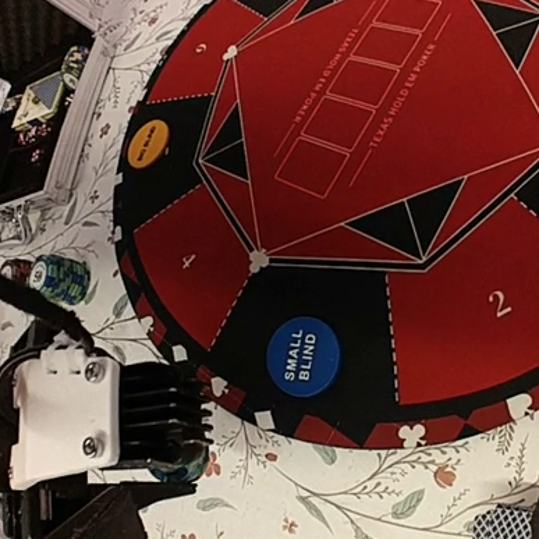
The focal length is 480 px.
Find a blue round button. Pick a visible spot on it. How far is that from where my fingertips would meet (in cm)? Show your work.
Where the fingertips would meet: pixel (338, 516), depth ≈ 9.3 cm
Blue round button: pixel (304, 348), depth ≈ 28.1 cm
Forward = object depth - fingertip depth = 28.1 - 9.3 = 18.8 cm
Right of the fingertips ≈ -1.8 cm
Down from the fingertips ≈ -0.8 cm
Straight-line distance = sqrt(forward^2 + right^2 + down^2) = sqrt(18.8^2 + (-1.8)^2 + (-0.8)^2) = 18.9 cm
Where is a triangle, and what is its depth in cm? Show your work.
Location: (431, 206)
Edges: (411, 198), (444, 216)
Span in the image = sqrt((444 - 411)^2 + (216 - 198)^2) = 38 px
Actual span ≈ 2.3 cm
Depth = focal length * actual span / span in the image = 480 * 2.3 / 38 = 29.1 cm
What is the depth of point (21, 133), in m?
0.489
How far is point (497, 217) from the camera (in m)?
0.260
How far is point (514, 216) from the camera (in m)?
0.256
